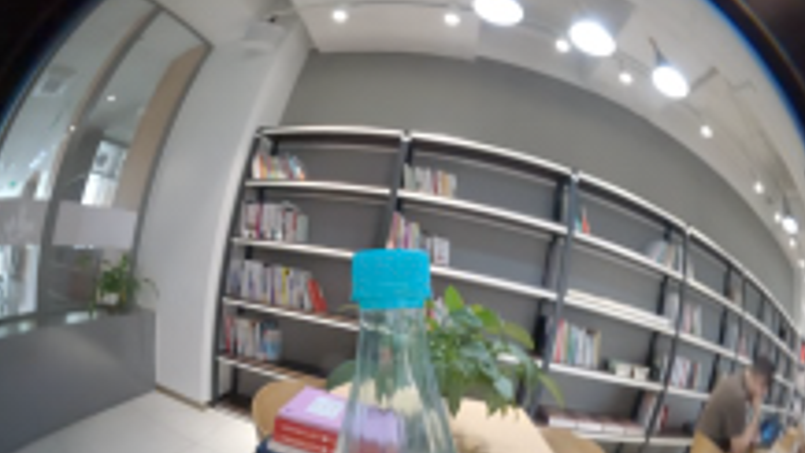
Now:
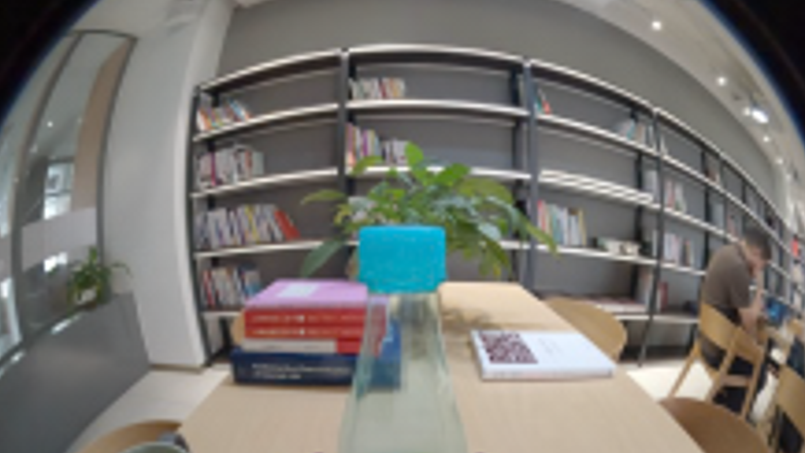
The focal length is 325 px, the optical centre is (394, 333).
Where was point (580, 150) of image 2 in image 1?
[609, 271]
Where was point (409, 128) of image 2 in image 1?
[452, 226]
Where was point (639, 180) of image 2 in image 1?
[661, 302]
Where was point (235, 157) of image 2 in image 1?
[282, 215]
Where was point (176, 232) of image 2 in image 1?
[210, 271]
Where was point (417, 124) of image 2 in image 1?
[460, 224]
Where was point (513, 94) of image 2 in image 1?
[556, 207]
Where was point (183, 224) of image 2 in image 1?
[219, 265]
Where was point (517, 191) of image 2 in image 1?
[542, 306]
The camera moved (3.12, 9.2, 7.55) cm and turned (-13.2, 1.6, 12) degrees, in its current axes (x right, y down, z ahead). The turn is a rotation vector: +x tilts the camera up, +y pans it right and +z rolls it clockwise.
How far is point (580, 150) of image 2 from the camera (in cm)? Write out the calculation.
Match in image 1: (609, 271)
Lens distortion: too large to triangulate
Depth ≈ 170.5 cm
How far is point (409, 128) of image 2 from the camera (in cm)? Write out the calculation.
Match in image 1: (452, 226)
Lens distortion: too large to triangulate
Depth ≈ 175.5 cm
